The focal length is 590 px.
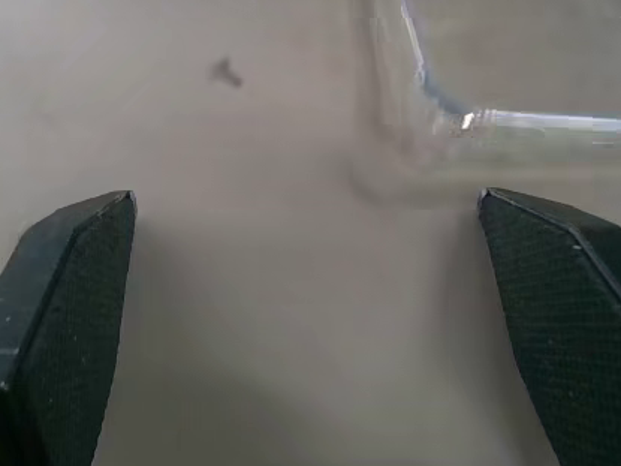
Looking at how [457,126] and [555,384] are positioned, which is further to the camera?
[457,126]

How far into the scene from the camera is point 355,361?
3.78 inches

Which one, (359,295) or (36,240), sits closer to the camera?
(36,240)

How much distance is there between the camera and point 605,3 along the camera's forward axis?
12.9 cm

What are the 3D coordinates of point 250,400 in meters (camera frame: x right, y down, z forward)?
(-0.009, 0.025, 0.091)

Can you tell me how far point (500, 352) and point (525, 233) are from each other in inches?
0.90

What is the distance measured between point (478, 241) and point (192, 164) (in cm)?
5.3

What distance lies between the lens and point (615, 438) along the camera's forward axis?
0.229 feet

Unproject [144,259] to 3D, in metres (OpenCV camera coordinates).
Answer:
(-0.028, 0.005, 0.099)

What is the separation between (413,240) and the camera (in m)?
0.106

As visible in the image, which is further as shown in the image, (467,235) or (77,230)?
(467,235)

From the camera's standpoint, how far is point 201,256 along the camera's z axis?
0.100 meters

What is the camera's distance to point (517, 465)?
92 mm

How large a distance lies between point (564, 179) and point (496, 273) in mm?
27

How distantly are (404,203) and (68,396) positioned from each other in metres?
0.066

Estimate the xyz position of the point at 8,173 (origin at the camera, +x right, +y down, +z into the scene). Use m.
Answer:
(-0.055, -0.011, 0.103)

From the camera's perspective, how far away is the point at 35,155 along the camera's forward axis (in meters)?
0.105

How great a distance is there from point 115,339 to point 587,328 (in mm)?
61

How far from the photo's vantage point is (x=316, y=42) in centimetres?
12.0

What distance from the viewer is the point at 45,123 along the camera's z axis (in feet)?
0.353

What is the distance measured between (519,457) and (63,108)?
0.098 meters
